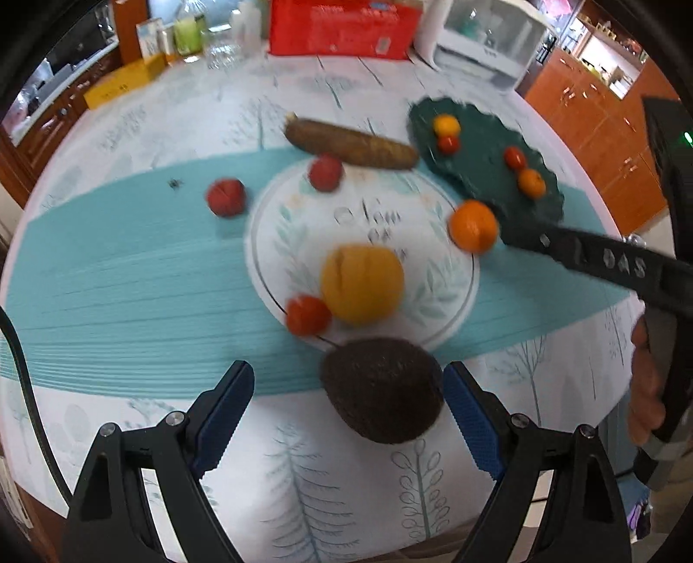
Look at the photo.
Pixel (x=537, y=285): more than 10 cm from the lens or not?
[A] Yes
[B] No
A
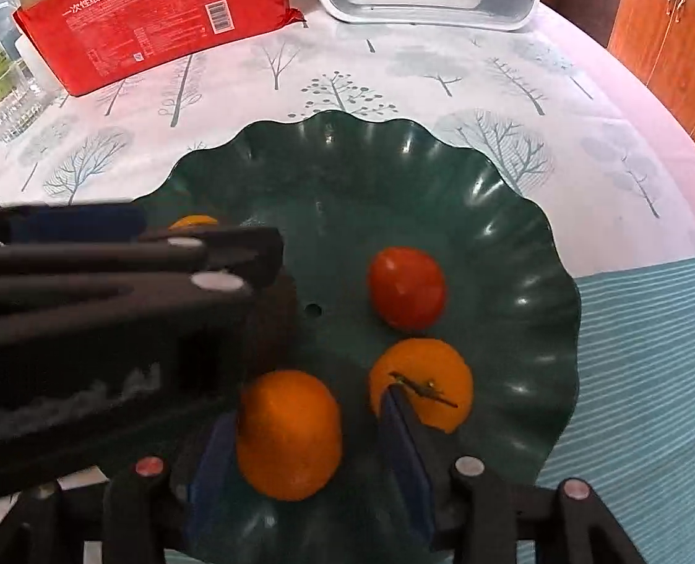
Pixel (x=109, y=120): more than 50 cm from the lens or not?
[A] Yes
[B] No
B
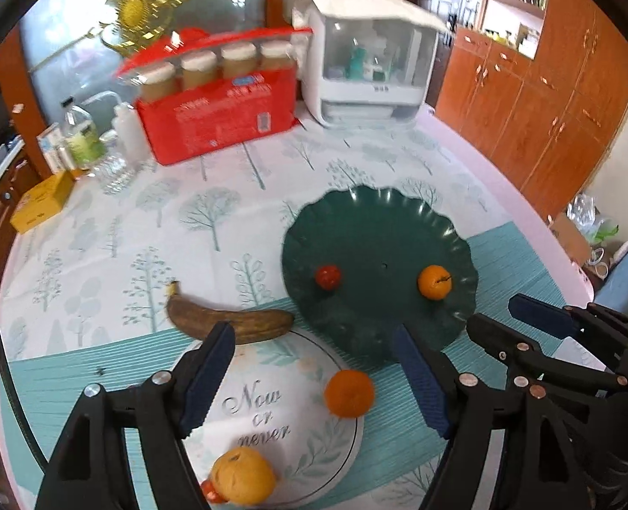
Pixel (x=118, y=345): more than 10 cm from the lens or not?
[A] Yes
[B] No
A
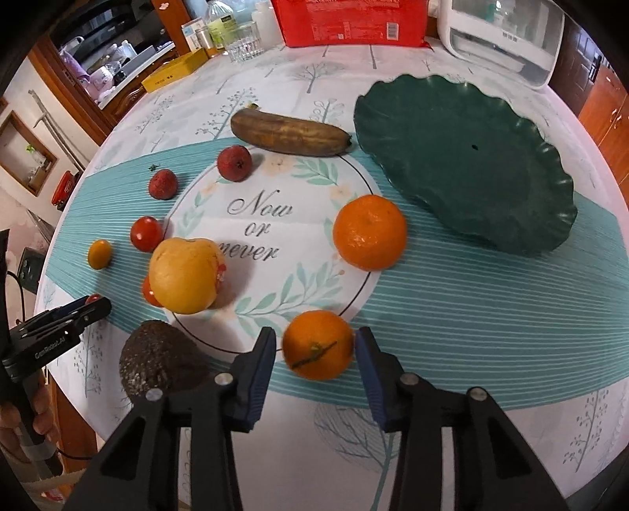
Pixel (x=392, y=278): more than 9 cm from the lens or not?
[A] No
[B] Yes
B
